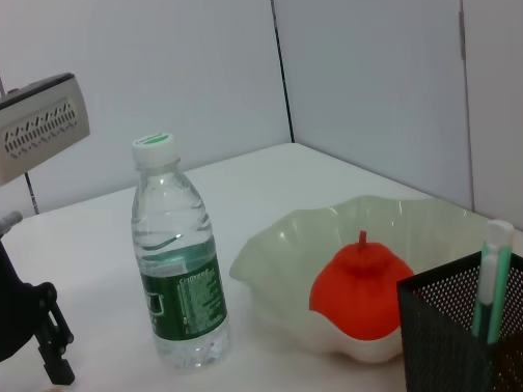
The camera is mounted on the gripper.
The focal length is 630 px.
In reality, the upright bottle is 5.8 cm wide.
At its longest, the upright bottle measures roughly 17.9 cm.
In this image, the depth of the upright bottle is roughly 45.3 cm.
